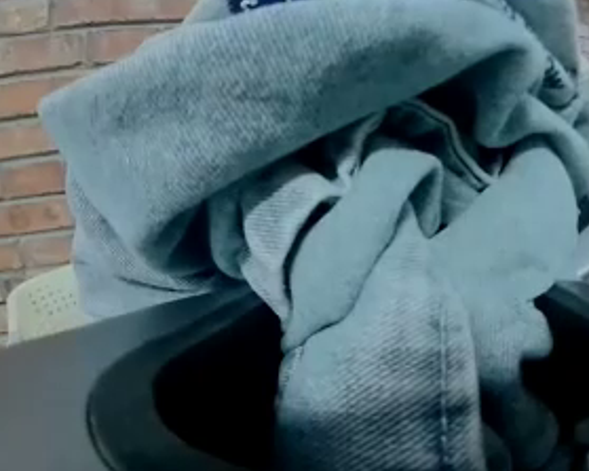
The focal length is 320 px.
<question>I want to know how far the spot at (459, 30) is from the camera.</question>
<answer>0.06 meters</answer>
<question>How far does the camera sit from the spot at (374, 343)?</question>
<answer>0.07 meters</answer>
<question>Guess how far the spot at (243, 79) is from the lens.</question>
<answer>0.07 meters</answer>
